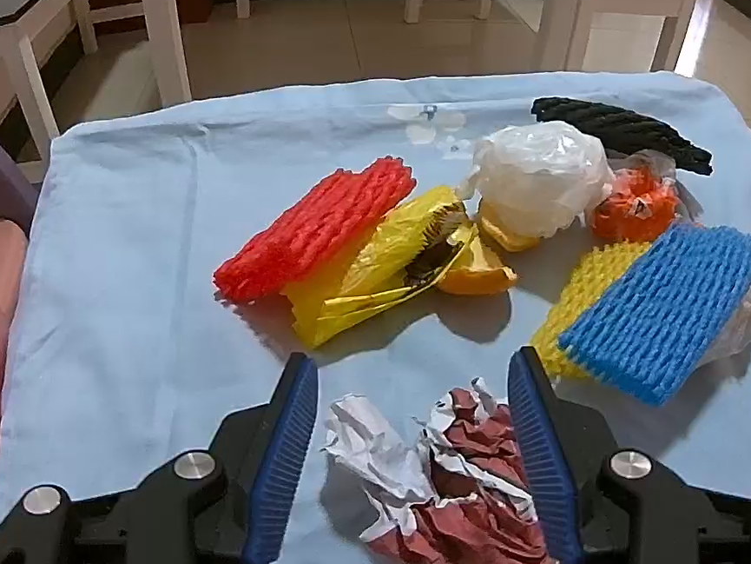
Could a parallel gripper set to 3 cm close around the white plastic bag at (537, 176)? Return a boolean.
false
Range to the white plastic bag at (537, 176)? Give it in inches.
Maybe 9.3 in.
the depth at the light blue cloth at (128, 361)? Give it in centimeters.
20.3 cm from the camera.
